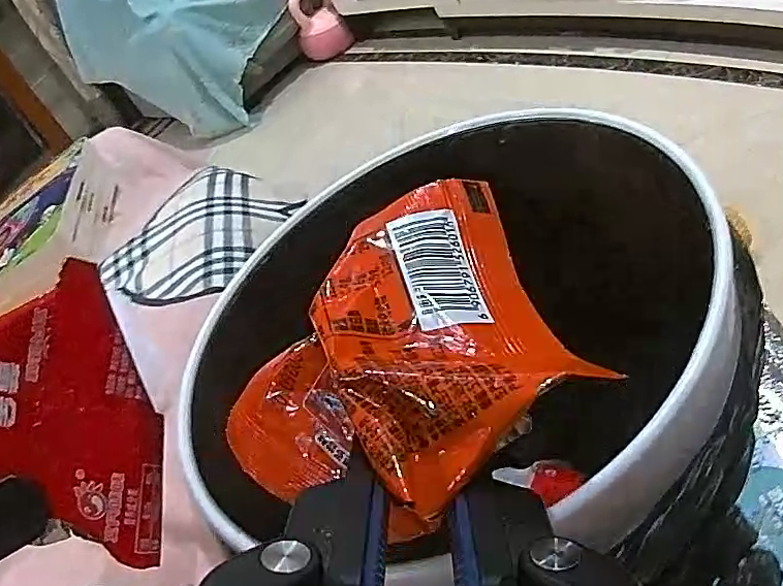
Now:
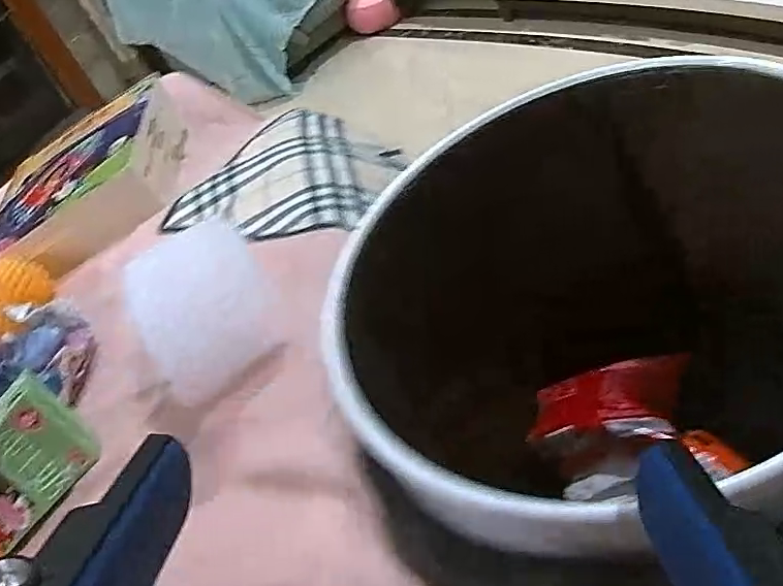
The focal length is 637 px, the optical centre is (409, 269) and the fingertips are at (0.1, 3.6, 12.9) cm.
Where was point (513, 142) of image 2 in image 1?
[374, 202]
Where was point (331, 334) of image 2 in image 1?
[183, 406]
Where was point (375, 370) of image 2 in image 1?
[220, 439]
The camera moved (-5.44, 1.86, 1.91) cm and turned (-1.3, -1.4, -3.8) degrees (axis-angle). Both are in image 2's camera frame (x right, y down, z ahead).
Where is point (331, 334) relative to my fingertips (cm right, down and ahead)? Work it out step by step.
Match in image 1: (183, 406)
Lens distortion: too large to triangulate
Depth by eye ≈ 20.3 cm
Right of the camera = (x - centre x) × depth / focal length = (331 - 409) × 20.3 / 637 = -2.5 cm
Down from the camera = (y - centre y) × depth / focal length = (334 - 269) × 20.3 / 637 = 2.1 cm
From the fingertips = (right, down, depth) - fingertips = (-2.5, 2.1, 20.3) - (0.1, 3.6, 12.9) = (-2.6, -1.5, 7.4) cm
Between the fingers? no
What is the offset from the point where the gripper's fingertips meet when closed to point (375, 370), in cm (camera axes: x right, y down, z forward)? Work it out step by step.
Match in image 1: (220, 439)
Lens distortion: too large to triangulate
Depth by eye ≈ 21.2 cm
Right of the camera = (x - centre x) × depth / focal length = (375 - 409) × 21.2 / 637 = -1.1 cm
Down from the camera = (y - centre y) × depth / focal length = (370 - 269) × 21.2 / 637 = 3.4 cm
From the fingertips = (right, down, depth) - fingertips = (-1.1, 3.4, 21.2) - (0.1, 3.6, 12.9) = (-1.2, -0.2, 8.3) cm
Between the fingers? no
